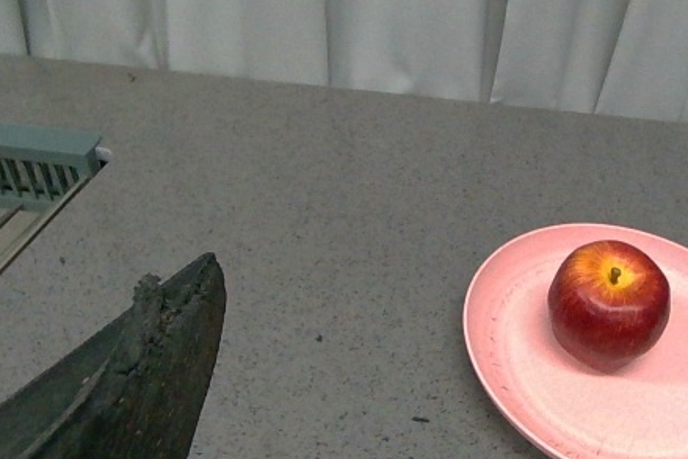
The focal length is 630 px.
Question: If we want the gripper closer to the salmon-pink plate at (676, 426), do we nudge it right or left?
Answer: right

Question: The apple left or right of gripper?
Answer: right

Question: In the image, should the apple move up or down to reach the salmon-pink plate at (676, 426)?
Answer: down

